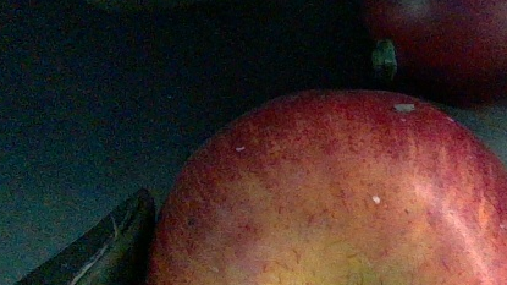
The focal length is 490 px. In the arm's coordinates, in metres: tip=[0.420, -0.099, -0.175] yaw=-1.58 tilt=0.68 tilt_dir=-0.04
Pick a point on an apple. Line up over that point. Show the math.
Apple: pixel (345, 256)
Going straight down, the gripper lands at: (351, 210)
Error right in the picture ≈ -0.004 m
Error up in the picture ≈ -0.005 m
Picture right, in the arm's axes = (cos(yaw), sin(yaw)) = (cos(-1.58), sin(-1.58)) = (-0.009, -1.000)
Picture up, in the arm's axes = (-sin(yaw), cos(yaw)) = (1.000, -0.009)
Move = error right × picture right + error up × picture up = -0.004 × (-0.009, -1.000) + (-0.005) × (1.000, -0.009) = (-0.005, 0.004) m
Goal = tip + move = (0.420, -0.099) + (-0.005, 0.004) = (0.415, -0.095) m
Distance to move = √((-0.005)² + 0.004²) = 0.006 m
Lined up to begin with (within 0.02 m)? 0.006 < 0.02, so yes
